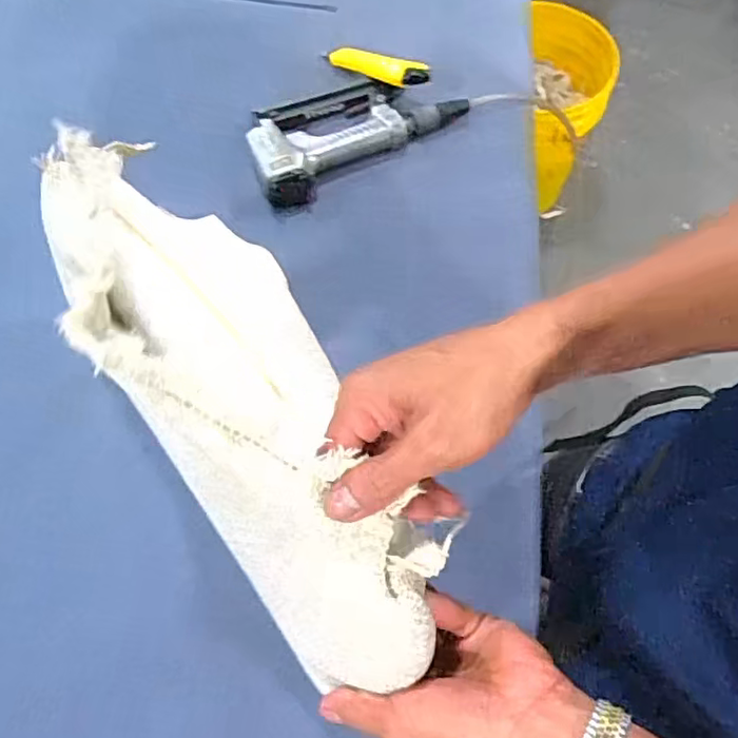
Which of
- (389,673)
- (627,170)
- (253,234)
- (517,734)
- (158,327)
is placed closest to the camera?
(517,734)

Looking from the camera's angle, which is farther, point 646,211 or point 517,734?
point 646,211

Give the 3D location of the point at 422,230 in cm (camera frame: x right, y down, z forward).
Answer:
(6.0, -15.7, 73.1)

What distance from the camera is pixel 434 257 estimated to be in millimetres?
730

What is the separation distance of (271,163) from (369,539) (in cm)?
48.5

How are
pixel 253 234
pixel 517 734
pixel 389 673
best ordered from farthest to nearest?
pixel 253 234 → pixel 389 673 → pixel 517 734

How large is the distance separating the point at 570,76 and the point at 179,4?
0.979 meters

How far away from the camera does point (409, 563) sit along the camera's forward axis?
31.5cm

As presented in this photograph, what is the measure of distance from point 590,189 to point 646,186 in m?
0.143

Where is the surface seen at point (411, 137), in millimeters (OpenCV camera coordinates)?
(49, -263, 734)

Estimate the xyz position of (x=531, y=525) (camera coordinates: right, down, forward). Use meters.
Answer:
(0.143, 0.137, 0.566)

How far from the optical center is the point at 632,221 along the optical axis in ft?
5.238

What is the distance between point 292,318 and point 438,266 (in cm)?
29.1

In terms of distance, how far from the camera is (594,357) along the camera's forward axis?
0.312 metres

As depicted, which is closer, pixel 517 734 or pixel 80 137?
pixel 517 734

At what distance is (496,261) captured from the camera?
74.2 centimetres

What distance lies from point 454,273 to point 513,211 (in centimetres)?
10.7

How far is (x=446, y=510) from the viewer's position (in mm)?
329

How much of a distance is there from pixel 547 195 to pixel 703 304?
136.5 cm

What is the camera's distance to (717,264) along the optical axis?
0.310m

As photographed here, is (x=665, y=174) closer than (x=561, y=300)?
No

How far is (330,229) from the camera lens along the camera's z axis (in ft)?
2.308

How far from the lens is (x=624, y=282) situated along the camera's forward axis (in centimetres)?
30.7
